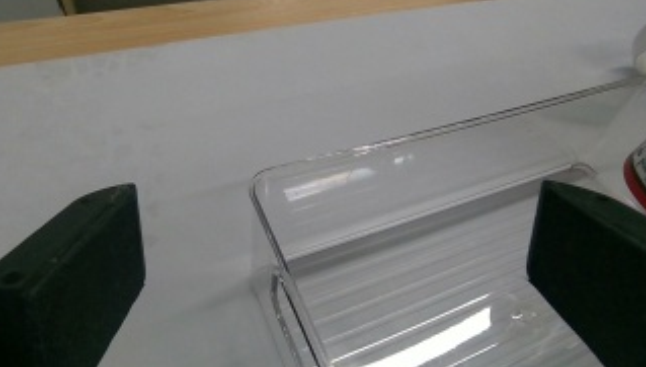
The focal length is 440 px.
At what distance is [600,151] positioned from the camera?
329 millimetres

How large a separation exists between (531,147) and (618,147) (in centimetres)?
5.5

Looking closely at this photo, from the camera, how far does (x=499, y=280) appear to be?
25.1 cm

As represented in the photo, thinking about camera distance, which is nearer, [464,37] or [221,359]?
[221,359]

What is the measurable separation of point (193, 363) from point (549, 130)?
295 millimetres

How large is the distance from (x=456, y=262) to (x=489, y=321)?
0.035 metres

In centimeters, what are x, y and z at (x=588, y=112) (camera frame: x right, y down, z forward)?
(16.4, -4.4, 28.3)

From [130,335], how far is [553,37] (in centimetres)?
45.0

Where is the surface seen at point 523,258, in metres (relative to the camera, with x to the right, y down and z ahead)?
(0.115, 0.043, 0.263)

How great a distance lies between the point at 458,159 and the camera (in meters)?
0.310

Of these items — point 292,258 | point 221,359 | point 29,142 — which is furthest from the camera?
point 29,142

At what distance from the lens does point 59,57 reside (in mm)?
346

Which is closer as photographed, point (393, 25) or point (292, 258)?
point (292, 258)

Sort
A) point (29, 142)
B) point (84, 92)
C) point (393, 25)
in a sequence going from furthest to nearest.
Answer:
point (393, 25)
point (84, 92)
point (29, 142)

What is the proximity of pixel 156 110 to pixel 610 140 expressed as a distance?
1.041ft

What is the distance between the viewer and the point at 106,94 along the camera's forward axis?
0.302 m

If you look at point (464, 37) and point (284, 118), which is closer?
point (284, 118)

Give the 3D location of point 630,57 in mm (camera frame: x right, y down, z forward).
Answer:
(291, -119, 435)

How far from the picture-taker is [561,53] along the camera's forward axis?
0.422 metres

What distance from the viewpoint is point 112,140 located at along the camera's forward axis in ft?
0.903

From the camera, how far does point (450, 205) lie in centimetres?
28.1

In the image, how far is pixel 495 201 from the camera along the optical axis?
289 mm

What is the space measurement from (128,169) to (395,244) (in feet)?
0.549
